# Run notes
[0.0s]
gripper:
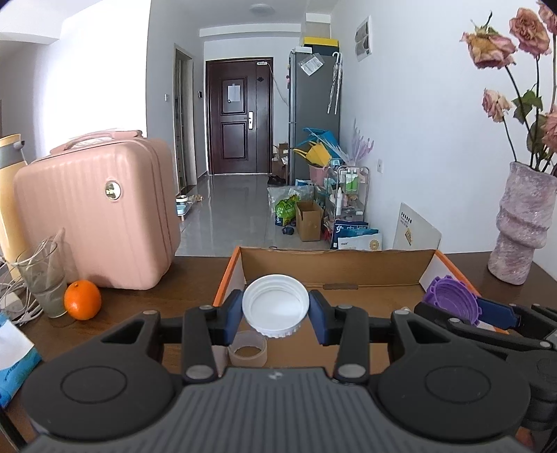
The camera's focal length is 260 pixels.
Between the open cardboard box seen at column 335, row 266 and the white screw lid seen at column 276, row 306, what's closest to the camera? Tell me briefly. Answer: I'd say the white screw lid.
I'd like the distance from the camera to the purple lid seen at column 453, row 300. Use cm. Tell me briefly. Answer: Close to 16.7 cm.
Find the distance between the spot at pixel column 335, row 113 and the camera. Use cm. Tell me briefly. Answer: Somewhere near 261.7 cm.
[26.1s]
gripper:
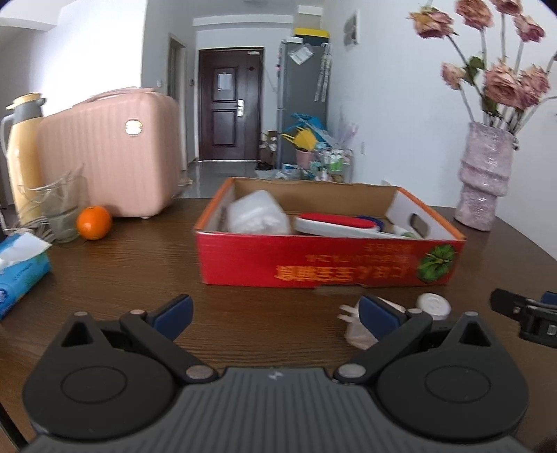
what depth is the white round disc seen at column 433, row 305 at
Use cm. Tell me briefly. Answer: Roughly 25.1 cm.
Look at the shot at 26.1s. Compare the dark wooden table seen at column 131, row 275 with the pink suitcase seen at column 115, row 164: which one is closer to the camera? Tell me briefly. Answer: That's the dark wooden table.
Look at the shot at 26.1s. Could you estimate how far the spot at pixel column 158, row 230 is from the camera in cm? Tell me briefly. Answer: About 41.3 cm.
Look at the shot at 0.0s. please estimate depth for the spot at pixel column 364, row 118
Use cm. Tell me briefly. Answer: The depth is 190.9 cm.
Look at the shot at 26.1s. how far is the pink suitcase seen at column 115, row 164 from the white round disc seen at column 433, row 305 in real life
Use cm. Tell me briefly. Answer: Close to 52.3 cm.
